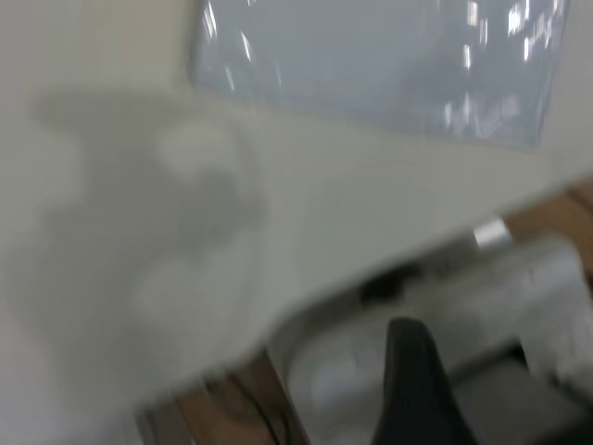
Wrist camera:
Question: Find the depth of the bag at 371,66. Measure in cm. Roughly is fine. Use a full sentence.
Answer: Looking through the camera, the bag at 371,66 is about 47 cm away.

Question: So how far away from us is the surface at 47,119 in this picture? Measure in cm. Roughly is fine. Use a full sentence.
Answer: The range from the camera to the surface at 47,119 is 41 cm.

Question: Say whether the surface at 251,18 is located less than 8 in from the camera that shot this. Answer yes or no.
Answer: no

